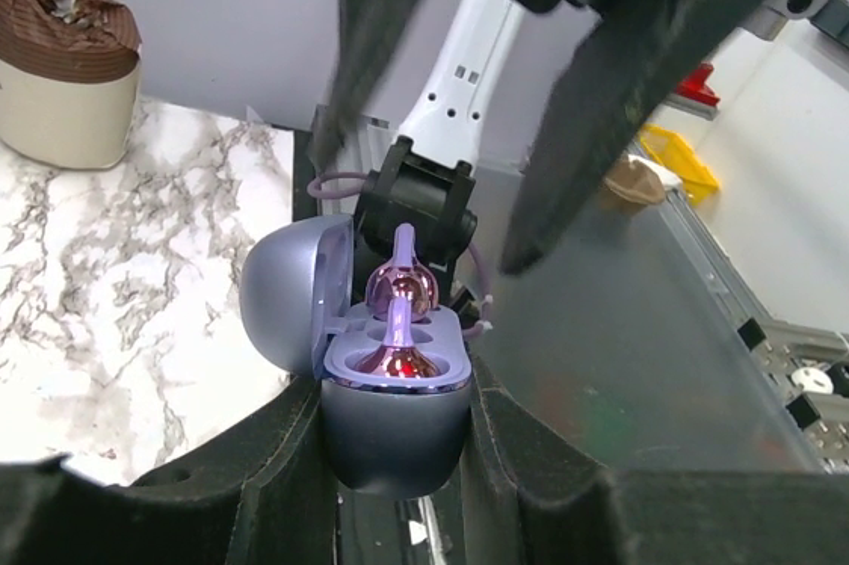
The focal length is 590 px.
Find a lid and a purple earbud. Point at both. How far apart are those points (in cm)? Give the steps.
Lid: pixel (296, 272), depth ≈ 11.4 cm
Purple earbud: pixel (401, 278), depth ≈ 13.1 cm
Gap in the image plane ≈ 1.9 cm
Depth gap = 13.1 - 11.4 = 1.7 cm
Straight-line distance = √(gap in the image plane² + depth gap²) = √(1.9² + 1.7²) = 2.5 cm
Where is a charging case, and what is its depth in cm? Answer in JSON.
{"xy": [395, 429], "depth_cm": 10.6}
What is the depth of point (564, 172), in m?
0.118
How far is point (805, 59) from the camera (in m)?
2.301
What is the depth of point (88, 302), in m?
0.424
